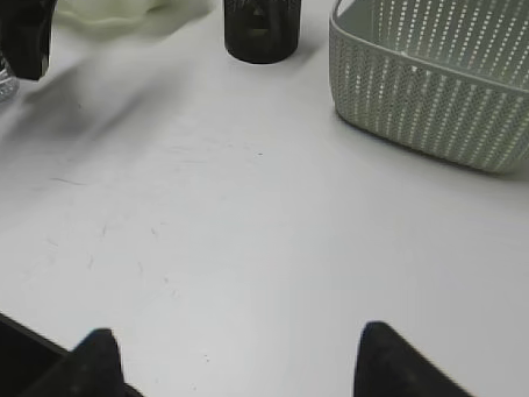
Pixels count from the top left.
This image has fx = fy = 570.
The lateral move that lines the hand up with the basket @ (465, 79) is 16.7 centimeters to the right.
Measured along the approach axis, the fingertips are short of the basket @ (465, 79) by 32.1 centimeters.
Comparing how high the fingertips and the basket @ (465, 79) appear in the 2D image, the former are lower.
